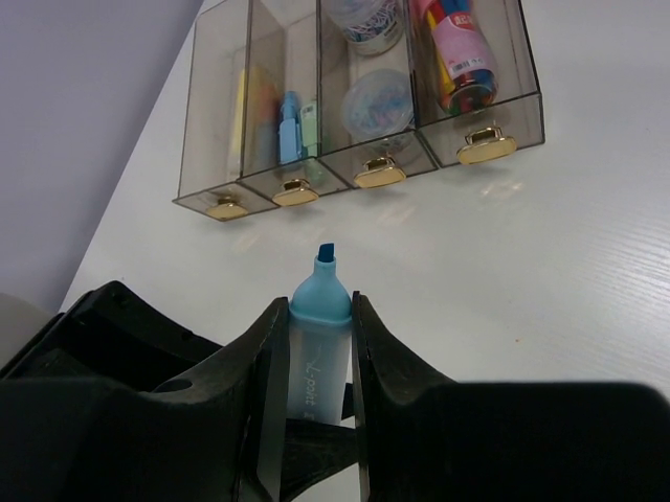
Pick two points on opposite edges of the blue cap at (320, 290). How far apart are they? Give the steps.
Physical size ~ 2.6 cm
Edge pixels: (320, 247), (320, 323)
Size in the image = 323 - 247 = 76 px
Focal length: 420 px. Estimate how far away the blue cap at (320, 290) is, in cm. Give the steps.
Distance from the camera = focal length * physical size / size in the image = 420 * 2.6 / 76 = 14.4 cm
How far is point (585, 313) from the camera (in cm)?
26.2
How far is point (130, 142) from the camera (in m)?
0.58
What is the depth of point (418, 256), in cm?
32.6
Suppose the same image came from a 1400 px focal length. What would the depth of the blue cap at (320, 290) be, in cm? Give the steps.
Distance from the camera = focal length * physical size / size in the image = 1400 * 2.6 / 76 = 47.9 cm
